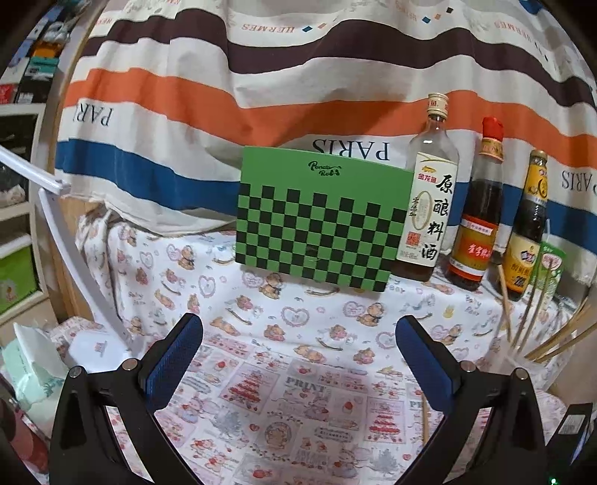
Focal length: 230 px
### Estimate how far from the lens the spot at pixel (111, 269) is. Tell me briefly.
Roughly 33.1 centimetres from the viewpoint.

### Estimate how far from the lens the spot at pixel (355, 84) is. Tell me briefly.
Roughly 24.0 centimetres from the viewpoint.

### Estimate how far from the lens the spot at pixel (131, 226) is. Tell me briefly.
Roughly 32.0 centimetres from the viewpoint.

